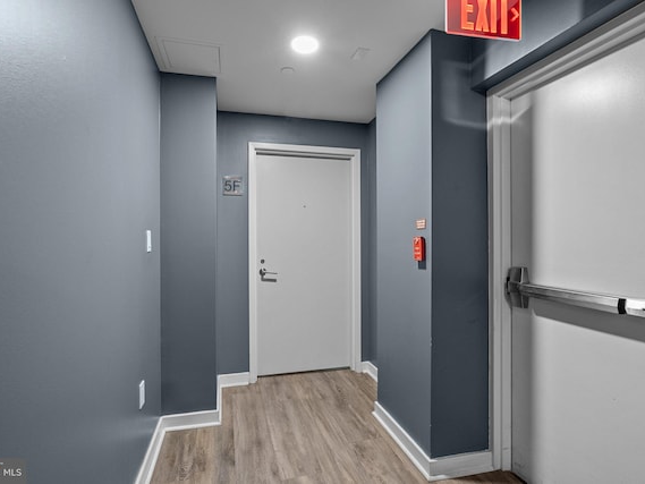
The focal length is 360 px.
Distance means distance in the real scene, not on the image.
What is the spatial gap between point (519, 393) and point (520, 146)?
133cm

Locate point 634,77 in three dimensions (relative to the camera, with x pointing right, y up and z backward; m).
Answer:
(1.19, 0.63, -1.40)

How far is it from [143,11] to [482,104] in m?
1.86

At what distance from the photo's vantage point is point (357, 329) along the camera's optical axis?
11.5ft

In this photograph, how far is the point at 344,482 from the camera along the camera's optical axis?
189cm

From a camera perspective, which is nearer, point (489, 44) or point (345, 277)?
point (489, 44)

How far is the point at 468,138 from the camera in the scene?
6.55ft

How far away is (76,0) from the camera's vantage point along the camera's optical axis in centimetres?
106

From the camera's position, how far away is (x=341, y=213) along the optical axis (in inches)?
138

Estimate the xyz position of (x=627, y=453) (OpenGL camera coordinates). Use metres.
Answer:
(1.18, -0.82, -1.42)

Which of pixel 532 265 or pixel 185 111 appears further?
pixel 185 111

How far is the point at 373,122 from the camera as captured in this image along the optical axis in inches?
136

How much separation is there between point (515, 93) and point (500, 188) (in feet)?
1.64

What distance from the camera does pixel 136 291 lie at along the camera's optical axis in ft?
5.76

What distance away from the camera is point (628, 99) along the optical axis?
4.67 feet

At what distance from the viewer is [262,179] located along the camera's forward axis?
3295 mm

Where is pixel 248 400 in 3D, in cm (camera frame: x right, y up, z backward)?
(-60, -128, -284)

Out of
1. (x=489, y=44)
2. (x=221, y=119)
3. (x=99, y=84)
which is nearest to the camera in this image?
(x=99, y=84)

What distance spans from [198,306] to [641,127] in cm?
248

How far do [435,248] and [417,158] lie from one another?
0.54 metres

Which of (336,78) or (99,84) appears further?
(336,78)

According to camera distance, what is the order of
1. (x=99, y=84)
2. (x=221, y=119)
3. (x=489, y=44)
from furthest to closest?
(x=221, y=119), (x=489, y=44), (x=99, y=84)

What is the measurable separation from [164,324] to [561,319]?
231 cm
